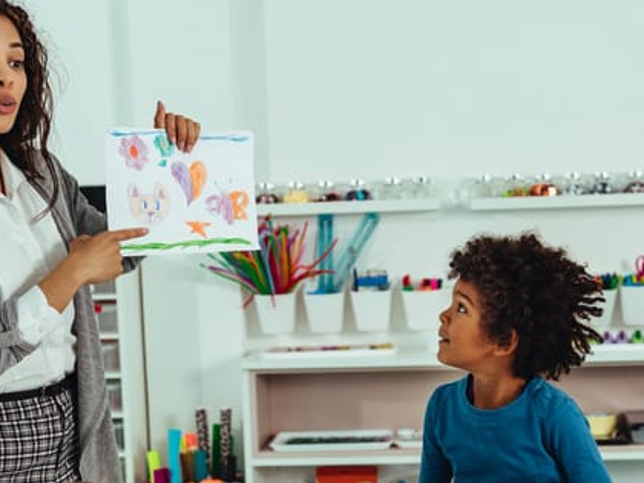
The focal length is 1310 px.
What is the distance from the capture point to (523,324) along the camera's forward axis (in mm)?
2216

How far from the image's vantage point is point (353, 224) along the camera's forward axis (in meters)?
3.96

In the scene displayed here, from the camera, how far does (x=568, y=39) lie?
391 centimetres

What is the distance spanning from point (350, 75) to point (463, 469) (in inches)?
78.5

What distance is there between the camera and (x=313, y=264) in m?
3.94

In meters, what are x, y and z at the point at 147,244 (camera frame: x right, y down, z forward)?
(-0.30, 0.01, 2.26)

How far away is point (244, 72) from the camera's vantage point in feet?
13.0

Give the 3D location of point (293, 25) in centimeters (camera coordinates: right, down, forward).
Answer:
(-8, -65, 402)

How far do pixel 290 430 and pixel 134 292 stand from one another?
69cm

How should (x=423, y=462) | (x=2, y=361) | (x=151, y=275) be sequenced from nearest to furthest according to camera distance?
(x=2, y=361), (x=423, y=462), (x=151, y=275)

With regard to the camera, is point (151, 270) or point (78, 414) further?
point (151, 270)

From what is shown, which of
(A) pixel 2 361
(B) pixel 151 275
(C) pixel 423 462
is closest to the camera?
(A) pixel 2 361

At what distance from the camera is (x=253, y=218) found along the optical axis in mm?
2390

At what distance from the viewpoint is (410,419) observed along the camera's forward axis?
3.96m

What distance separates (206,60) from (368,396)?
43.5 inches

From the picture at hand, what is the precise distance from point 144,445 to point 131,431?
0.14 meters

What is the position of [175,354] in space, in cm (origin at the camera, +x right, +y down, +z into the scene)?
(-43, 33, 385)

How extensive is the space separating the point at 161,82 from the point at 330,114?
51 centimetres

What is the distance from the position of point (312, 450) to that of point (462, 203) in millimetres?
864

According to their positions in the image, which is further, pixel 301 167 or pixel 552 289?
pixel 301 167

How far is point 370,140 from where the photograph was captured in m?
3.99

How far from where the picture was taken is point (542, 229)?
155 inches

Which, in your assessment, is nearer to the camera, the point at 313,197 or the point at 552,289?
the point at 552,289
